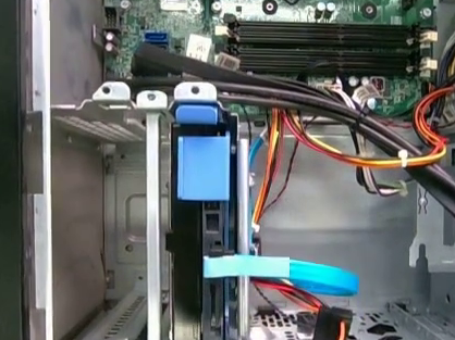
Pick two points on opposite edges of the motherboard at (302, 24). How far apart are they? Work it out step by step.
True span ≈ 24.2 cm
Edges: (106, 24), (432, 24)
Span in the image = 432 - 106 = 326 px
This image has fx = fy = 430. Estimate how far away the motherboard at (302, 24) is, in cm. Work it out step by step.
Distance from the camera = focal length × true span / span in the image = 430 × 24.2 / 326 = 31.9 cm
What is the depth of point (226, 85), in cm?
24.6
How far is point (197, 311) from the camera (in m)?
0.18
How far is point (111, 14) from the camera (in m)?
0.30
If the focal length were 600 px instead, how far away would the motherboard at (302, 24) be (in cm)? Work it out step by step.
Distance from the camera = focal length × true span / span in the image = 600 × 24.2 / 326 = 44.5 cm
